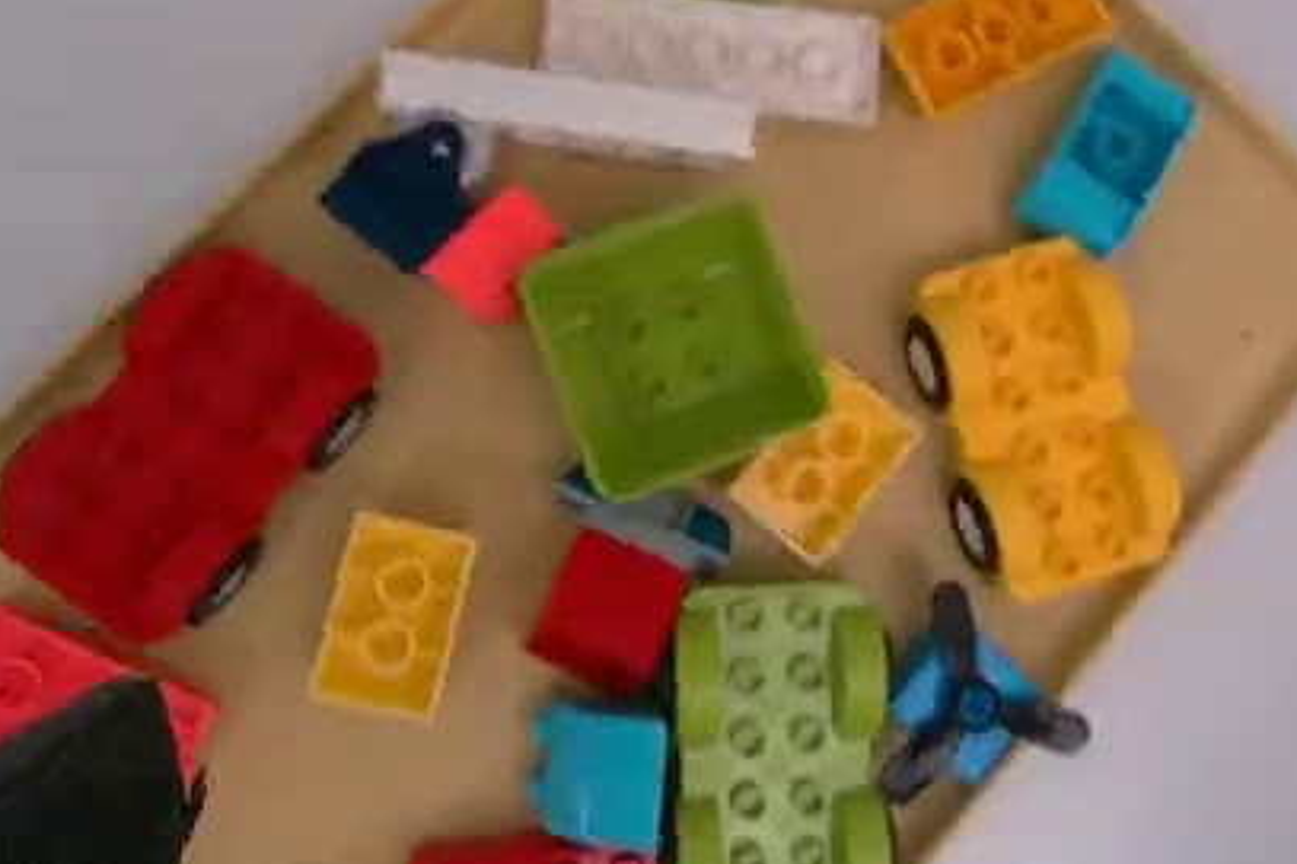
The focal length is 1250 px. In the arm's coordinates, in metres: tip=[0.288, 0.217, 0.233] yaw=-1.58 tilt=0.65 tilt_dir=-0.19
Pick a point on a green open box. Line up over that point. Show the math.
Green open box: pixel (677, 345)
Where the gripper would land: (659, 581)
Gap right in the image ≈ 0.003 m
Gap up in the image ≈ 0.062 m
Image right, in the arm's axes = (cos(yaw), sin(yaw)) = (cos(-1.58), sin(-1.58)) = (-0.009, -1.000)
Image up, in the arm's axes = (-sin(yaw), cos(yaw)) = (1.000, -0.009)
Move = gap right × image right + gap up × image up = 0.003 × (-0.009, -1.000) + 0.062 × (1.000, -0.009) = (0.062, -0.004) m
Goal = tip + move = (0.288, 0.217) + (0.062, -0.004) = (0.350, 0.213) m
Length of the move = √(0.062² + (-0.004)²) = 0.062 m
Lined up to begin with (within 0.02 m)? 0.062 ≥ 0.02, so no
